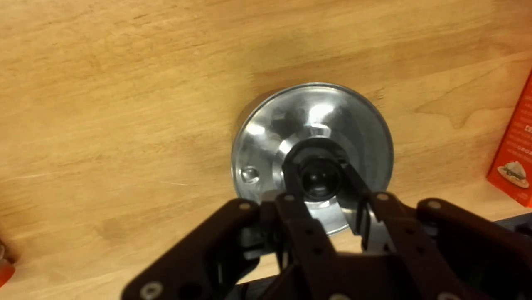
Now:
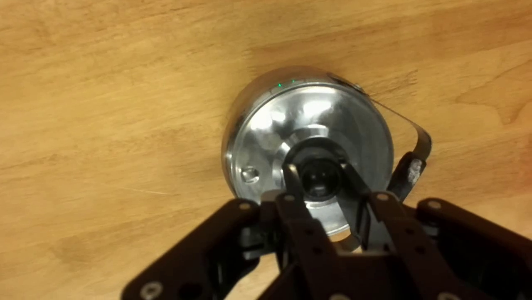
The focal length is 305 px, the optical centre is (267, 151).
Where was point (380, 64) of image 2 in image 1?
[354, 84]
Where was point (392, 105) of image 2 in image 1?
hidden
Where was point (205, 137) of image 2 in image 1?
[217, 140]
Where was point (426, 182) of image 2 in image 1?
[393, 175]
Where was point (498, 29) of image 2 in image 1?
[447, 56]
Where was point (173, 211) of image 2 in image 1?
[192, 198]
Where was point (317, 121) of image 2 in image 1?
moved
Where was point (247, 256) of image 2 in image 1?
on the gripper
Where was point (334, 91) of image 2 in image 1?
moved
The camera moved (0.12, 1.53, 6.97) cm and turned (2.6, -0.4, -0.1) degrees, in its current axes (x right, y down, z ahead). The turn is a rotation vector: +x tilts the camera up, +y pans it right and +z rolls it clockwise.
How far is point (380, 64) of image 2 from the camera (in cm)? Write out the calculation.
In image 1: (354, 84)
Lens distortion: small
With the camera's turn undone = (354, 84) rotated by (-2.6, 0.4, 0.1) degrees = (356, 98)
Parallax in y = 98 - 64 = 34 px
Pixels from centre = 98 - 151 = -53 px
Depth = (focal length * move down - pixels from centre * move ahead) / parallax = (305 * 1.53 - (-53) * 6.97) / 34 = (466.65 - (-369.41)) / 34 = 836.06 / 34 = 24.6 cm
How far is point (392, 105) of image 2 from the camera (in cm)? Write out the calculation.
In image 1: hidden, so can't triangulate
Depth ~ 25.8 cm
